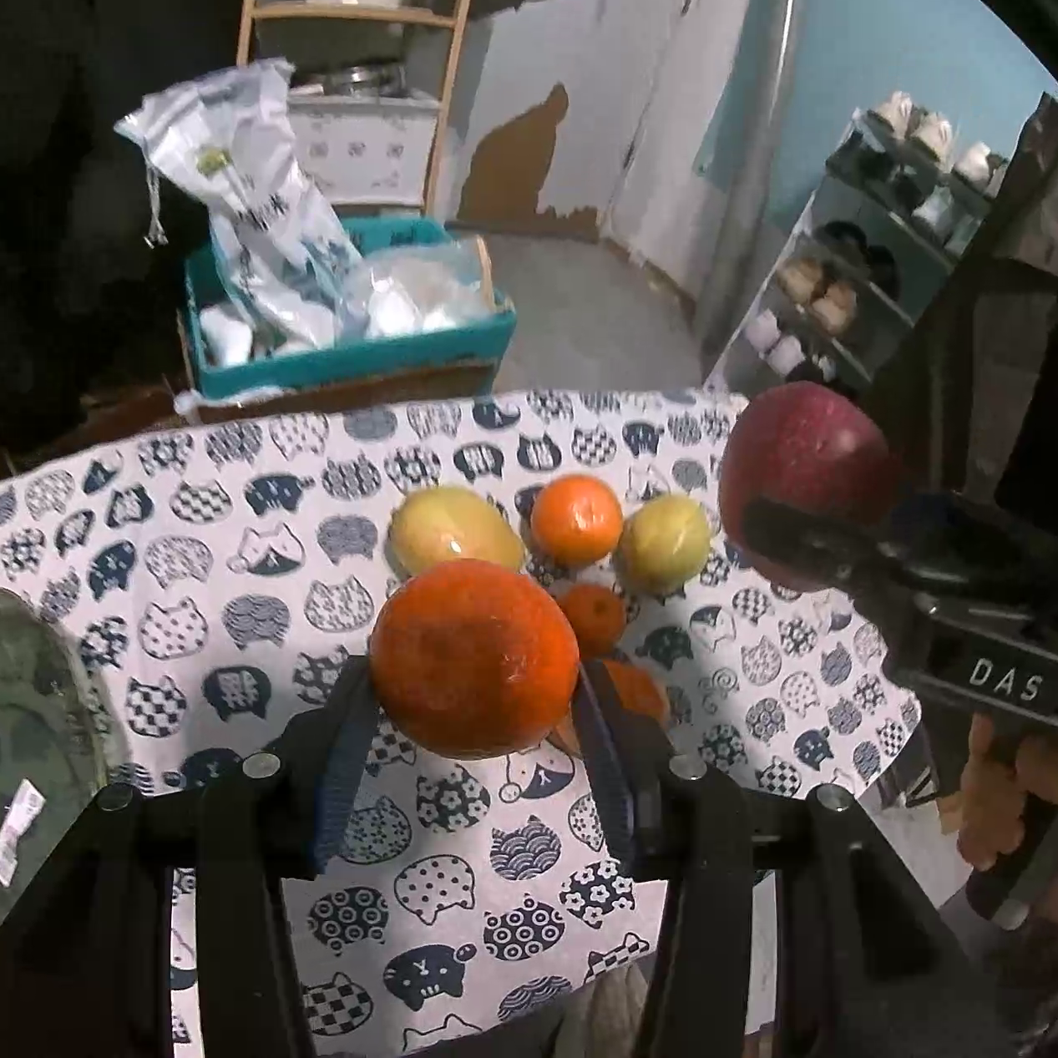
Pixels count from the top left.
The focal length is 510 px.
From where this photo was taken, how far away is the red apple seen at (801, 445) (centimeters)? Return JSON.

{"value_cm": 12.8}

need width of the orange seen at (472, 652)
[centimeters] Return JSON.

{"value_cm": 4.6}

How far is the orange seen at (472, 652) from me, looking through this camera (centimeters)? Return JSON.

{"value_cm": 10.0}

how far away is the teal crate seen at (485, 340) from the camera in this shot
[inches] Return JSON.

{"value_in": 21.4}

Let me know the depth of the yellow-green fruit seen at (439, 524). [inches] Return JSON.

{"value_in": 11.3}

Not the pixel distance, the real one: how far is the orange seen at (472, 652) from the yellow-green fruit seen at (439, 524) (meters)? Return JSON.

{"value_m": 0.190}

